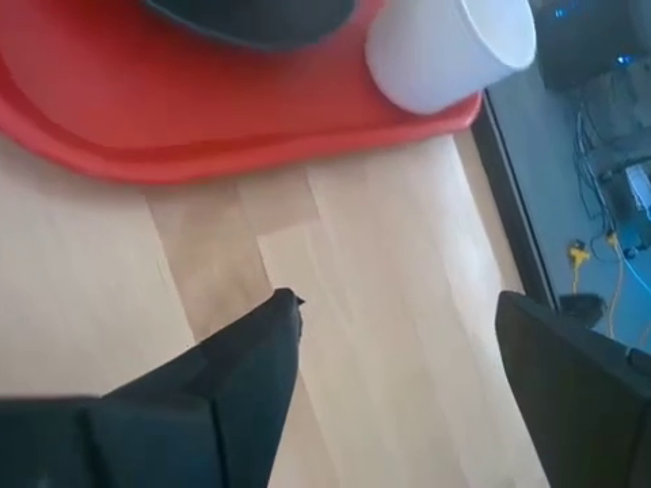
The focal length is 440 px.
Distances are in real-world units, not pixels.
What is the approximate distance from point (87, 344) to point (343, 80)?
0.218 meters

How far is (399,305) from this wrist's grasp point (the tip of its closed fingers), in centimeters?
19.9

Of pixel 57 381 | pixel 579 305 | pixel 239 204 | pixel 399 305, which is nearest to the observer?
pixel 57 381

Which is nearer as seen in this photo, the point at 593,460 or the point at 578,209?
the point at 593,460

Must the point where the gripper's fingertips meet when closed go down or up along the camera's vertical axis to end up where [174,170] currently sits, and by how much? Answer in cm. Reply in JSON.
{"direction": "up", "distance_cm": 5.2}

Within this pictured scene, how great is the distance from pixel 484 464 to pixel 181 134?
311 mm

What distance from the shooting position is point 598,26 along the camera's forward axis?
93.06 inches

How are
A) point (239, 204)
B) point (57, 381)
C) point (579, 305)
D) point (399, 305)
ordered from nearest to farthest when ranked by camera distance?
point (57, 381) → point (239, 204) → point (399, 305) → point (579, 305)

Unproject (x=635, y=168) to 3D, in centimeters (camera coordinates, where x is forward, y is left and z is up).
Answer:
(275.7, -206.3, 50.2)

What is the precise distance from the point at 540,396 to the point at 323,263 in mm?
195

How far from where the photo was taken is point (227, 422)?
2.46 inches

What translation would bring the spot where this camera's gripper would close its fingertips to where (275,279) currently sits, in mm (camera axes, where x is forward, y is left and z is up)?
(143, 46, -2)

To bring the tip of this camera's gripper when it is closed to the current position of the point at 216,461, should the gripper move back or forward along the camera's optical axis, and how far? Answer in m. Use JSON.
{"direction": "back", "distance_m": 0.049}

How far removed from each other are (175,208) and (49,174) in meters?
0.053

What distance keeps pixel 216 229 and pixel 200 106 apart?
6.6cm

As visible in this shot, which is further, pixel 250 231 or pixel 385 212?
pixel 385 212

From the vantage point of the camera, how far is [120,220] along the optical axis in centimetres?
20.9

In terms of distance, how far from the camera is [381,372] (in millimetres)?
284

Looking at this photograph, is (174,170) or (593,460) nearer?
(593,460)

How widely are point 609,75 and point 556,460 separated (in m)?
3.309

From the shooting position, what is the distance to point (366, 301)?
0.939 ft

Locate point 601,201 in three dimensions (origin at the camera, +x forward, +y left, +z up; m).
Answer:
(2.688, -1.776, 0.276)

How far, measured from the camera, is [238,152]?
225mm

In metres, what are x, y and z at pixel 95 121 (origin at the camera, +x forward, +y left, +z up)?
(0.206, 0.104, 0.056)

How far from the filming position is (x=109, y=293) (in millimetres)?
202

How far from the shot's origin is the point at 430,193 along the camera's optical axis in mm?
341

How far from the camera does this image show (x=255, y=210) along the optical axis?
0.820 ft
